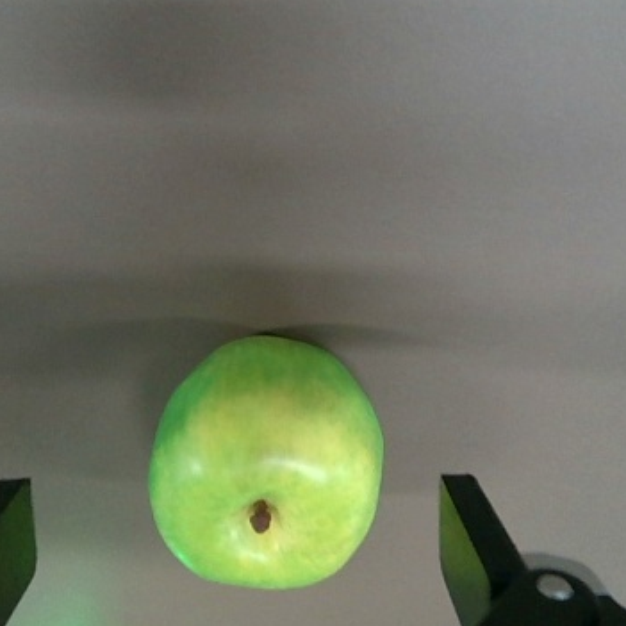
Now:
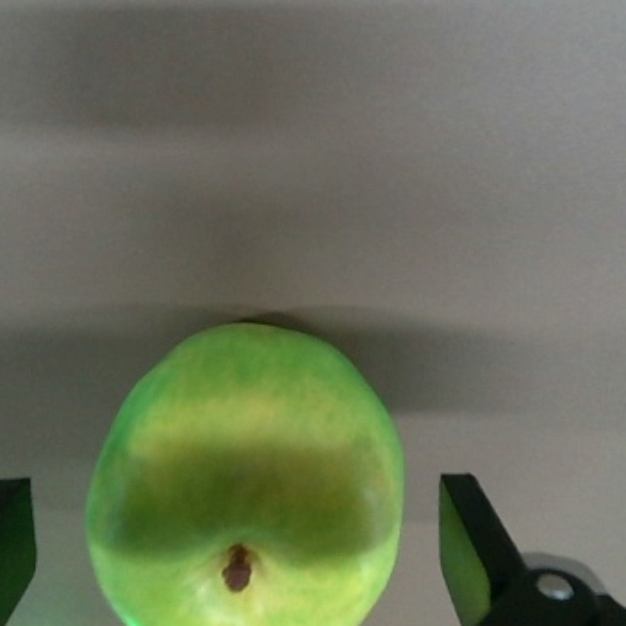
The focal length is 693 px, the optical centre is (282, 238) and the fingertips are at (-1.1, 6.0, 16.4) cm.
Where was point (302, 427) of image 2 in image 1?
[311, 416]
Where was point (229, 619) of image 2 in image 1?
[253, 554]
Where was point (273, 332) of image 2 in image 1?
[288, 344]
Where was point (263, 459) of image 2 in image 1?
[283, 438]
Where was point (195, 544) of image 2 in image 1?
[231, 497]
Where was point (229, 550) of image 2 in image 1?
[255, 503]
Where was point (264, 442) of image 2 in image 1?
[284, 426]
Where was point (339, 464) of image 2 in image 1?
[337, 443]
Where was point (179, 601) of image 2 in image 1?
[218, 539]
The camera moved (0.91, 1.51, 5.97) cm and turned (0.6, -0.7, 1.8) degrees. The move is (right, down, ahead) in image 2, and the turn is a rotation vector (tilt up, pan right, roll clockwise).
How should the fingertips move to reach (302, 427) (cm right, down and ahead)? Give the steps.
In image 1: (311, 416)
Lens distortion: small
With the camera's turn undone = (311, 416) rotated by (-0.6, 0.7, -1.8) degrees = (325, 423)
Disparity in x = 325 - 302 = 23 px
Pixels from centre = 325 - 282 = 43 px
Depth = (focal length * move right - pixels from centre * move ahead) / disparity = (693 * 0.91 - 43 * 5.97) / 23 = (630.63 - 256.71) / 23 = 373.92 / 23 = 16.3 cm
Right of the camera = (x - centre x) * depth / focal length = (302 - 282) * 16.3 / 693 = 0.5 cm
Down from the camera = (y - centre y) * depth / focal length = (427 - 238) * 16.3 / 693 = 4.4 cm
Offset = (right, down, depth) - fingertips = (0.5, 4.4, 16.3) - (-1.1, 6.0, 16.4) = (1.6, -1.6, -0.1) cm
Is that point where the fingertips would close? maybe
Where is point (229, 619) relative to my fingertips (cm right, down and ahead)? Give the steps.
In image 1: (253, 554)
Lens distortion: small
With the camera's turn undone = (253, 554) rotated by (-0.6, 0.7, -1.8) degrees = (271, 563)
Disparity in y = 563 - 619 = -56 px
Pixels from centre = 563 - 238 = 325 px
Depth = (focal length * move down - pixels from centre * move ahead) / disparity = (693 * 1.51 - 325 * 5.97) / (-56) = (1046.43 - 1940.25) / (-56) = -893.82 / (-56) = 16.0 cm
Right of the camera = (x - centre x) * depth / focal length = (229 - 282) * 16.0 / 693 = -1.2 cm
Down from the camera = (y - centre y) * depth / focal length = (619 - 238) * 16.0 / 693 = 8.8 cm
Offset = (right, down, depth) - fingertips = (-1.2, 8.8, 16.0) - (-1.1, 6.0, 16.4) = (-0.1, 2.8, -0.4) cm
Is that point where the fingertips would close? no
